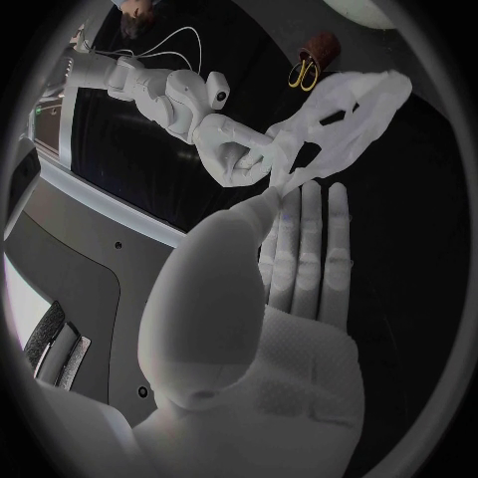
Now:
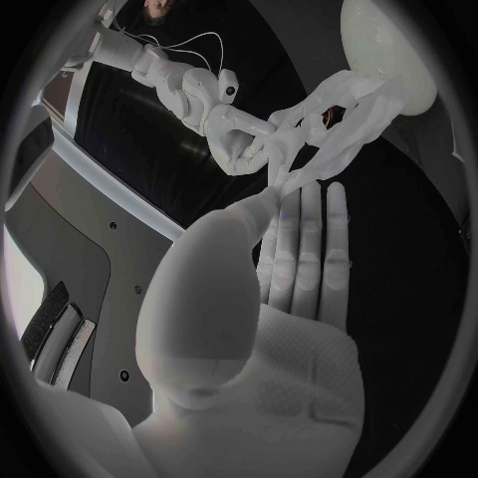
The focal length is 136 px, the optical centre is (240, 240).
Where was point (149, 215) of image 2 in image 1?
[154, 229]
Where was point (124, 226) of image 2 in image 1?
[130, 244]
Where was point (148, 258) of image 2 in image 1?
[157, 272]
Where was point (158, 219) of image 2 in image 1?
[163, 231]
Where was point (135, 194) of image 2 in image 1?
[138, 211]
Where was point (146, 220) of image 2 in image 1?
[151, 234]
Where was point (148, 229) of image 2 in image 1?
[154, 243]
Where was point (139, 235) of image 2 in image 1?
[146, 251]
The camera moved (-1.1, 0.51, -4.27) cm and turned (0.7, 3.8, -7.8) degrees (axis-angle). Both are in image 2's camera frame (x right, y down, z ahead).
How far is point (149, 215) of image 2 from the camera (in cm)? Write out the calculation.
Same point in image 1: (154, 229)
Lens distortion: too large to triangulate
Depth by eye ≈ 129.0 cm
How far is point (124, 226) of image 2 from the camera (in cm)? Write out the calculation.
Same point in image 1: (130, 244)
Lens distortion: too large to triangulate
Depth by eye ≈ 102.9 cm
